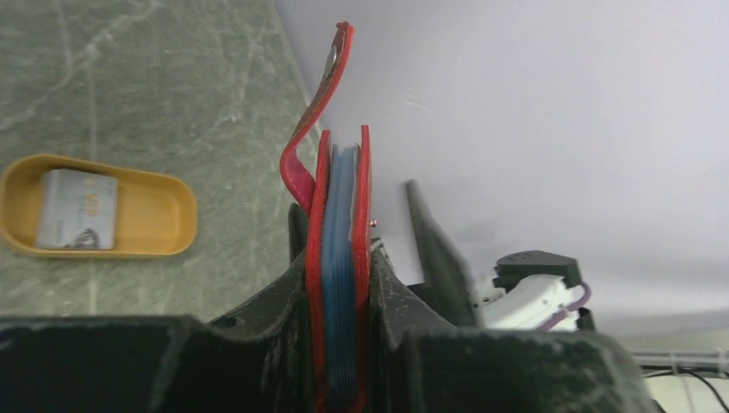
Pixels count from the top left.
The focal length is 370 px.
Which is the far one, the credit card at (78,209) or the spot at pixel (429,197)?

Farther: the spot at pixel (429,197)

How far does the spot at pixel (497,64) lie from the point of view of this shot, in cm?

I'd estimate 62.3 centimeters.

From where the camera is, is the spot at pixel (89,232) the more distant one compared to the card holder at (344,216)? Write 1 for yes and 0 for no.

1

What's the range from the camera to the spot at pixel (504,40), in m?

0.606 meters from the camera.

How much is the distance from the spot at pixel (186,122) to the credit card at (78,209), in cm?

Roughly 20.7 centimeters in a straight line.

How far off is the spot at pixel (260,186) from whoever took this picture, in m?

That's 0.636 meters.

